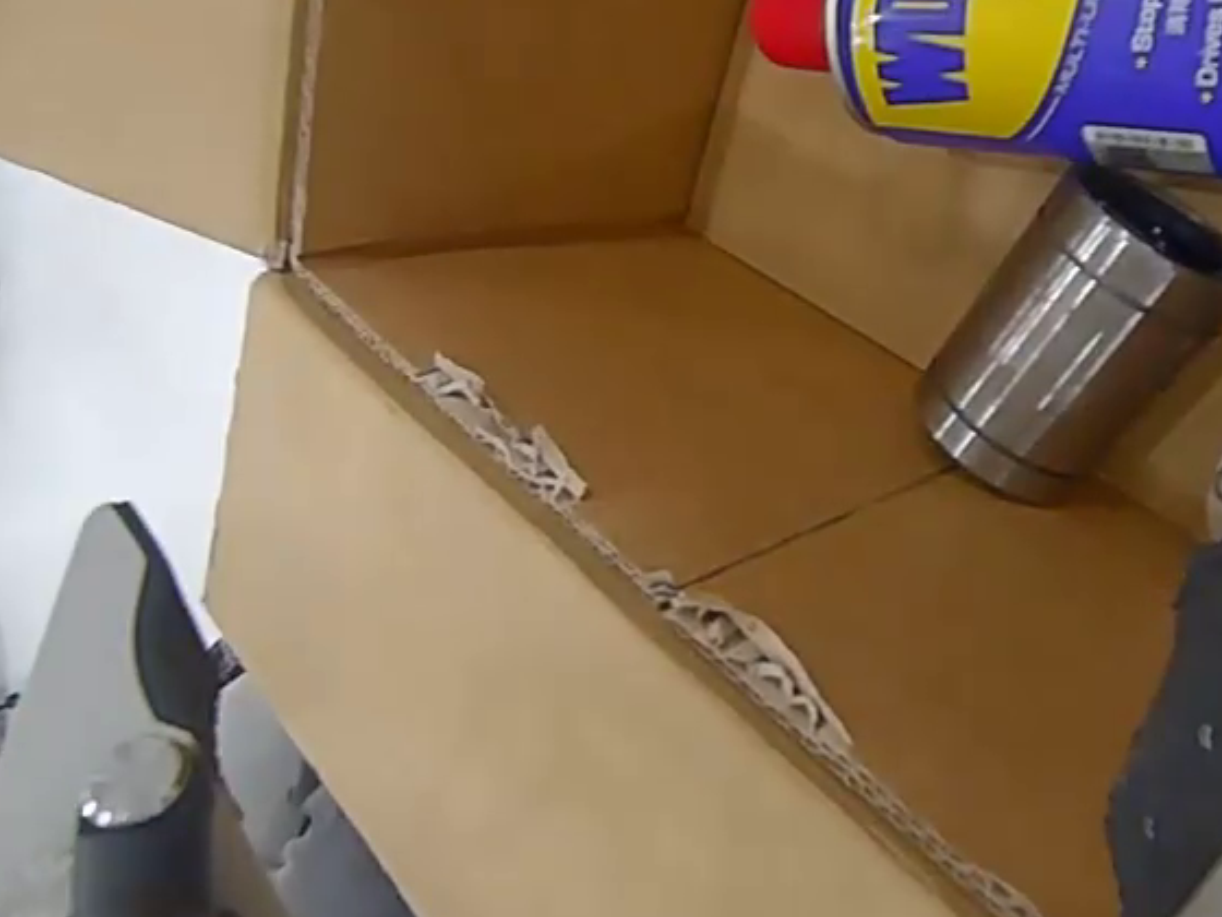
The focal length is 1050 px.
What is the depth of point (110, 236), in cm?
228.0
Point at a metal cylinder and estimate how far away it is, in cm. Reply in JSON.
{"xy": [1081, 330], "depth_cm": 24.1}
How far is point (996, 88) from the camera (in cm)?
22.4
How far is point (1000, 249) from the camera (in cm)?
29.4
